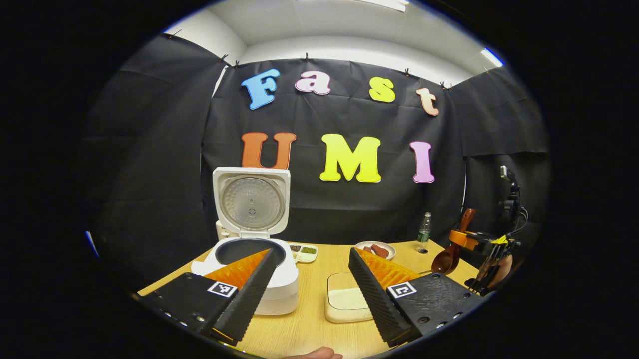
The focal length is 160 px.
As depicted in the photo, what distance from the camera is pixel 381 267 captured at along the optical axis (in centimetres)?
9.9

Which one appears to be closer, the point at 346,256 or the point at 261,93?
the point at 346,256

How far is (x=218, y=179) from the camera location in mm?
382

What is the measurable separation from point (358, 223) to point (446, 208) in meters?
0.667

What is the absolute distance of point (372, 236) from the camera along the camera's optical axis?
0.859 m

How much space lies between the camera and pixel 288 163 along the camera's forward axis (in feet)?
2.766

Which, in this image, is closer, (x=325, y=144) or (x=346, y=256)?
(x=346, y=256)

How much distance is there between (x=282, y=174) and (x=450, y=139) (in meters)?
1.197

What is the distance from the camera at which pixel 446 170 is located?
845 millimetres

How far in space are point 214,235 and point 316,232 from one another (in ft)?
2.082

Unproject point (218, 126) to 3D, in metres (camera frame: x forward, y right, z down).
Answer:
(0.781, -0.622, -0.384)

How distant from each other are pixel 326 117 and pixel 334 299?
0.967m

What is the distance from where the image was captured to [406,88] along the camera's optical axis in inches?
34.28

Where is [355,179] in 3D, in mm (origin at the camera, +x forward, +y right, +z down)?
(867, 199, -12)

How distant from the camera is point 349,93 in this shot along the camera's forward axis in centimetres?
86.9

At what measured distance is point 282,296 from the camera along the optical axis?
217mm

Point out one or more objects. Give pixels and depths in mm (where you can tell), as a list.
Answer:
- bench (309, 329)
- rice cooker (283, 280): 231 mm
- rice tray (344, 298): 324 mm
- condiment dish (303, 252): 638 mm

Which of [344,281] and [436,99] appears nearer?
[344,281]
